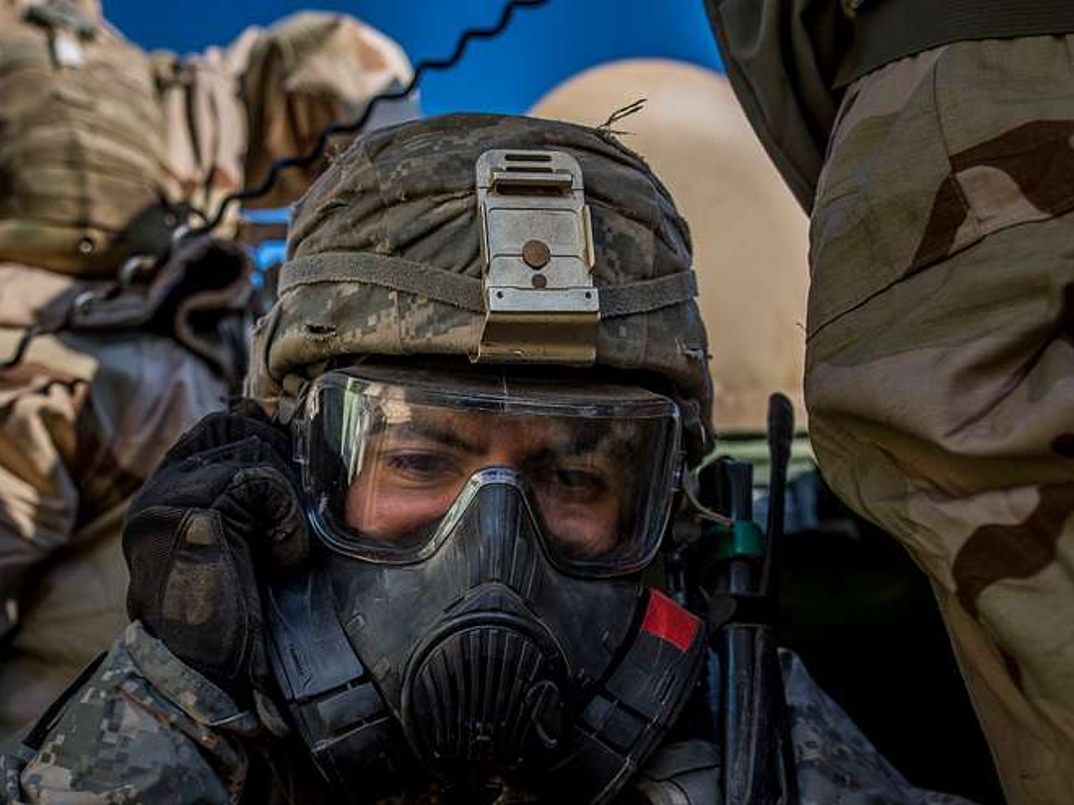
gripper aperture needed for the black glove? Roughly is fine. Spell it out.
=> Ninety millimetres.
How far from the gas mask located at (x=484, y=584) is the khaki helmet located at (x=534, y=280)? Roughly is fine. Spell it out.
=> One hundred sixty-three millimetres.
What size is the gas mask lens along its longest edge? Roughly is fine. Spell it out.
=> One hundred ninety-one millimetres.
